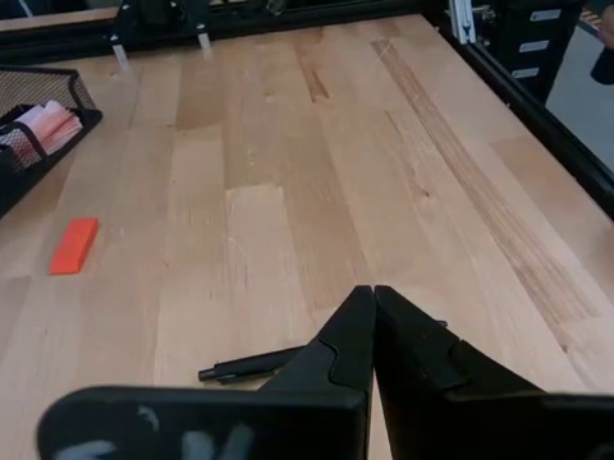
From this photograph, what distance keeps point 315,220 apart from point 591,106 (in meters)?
1.997

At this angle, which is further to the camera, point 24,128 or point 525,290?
point 24,128

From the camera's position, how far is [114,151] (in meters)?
0.400

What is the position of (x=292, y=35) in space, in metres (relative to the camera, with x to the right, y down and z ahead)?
(-0.019, -0.258, 0.550)

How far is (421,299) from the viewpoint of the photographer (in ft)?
0.863

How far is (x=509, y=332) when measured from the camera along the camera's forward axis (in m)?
0.242

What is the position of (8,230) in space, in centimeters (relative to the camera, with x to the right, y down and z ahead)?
(-23.7, 0.1, 33.6)

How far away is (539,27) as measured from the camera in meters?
0.602

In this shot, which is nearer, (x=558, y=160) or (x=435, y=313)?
(x=435, y=313)

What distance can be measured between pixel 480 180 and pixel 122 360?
0.292 metres

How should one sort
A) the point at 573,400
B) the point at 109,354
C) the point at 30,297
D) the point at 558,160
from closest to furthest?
1. the point at 573,400
2. the point at 109,354
3. the point at 30,297
4. the point at 558,160

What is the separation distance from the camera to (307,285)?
0.909 ft

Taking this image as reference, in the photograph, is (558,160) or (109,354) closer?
(109,354)

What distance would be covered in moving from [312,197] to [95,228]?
6.79 inches

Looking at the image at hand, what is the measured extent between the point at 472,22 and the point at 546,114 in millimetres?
194

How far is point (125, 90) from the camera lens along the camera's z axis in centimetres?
48.2

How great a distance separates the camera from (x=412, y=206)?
0.321m

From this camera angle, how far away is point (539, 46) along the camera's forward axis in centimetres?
62.4

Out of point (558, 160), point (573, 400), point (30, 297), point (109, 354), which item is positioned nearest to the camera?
point (573, 400)

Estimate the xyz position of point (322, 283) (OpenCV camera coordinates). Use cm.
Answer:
(1.1, 3.6, 27.8)

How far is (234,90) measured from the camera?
46.3 centimetres

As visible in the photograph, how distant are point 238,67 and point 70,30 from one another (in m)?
0.252

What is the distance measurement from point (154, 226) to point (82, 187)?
0.306 ft
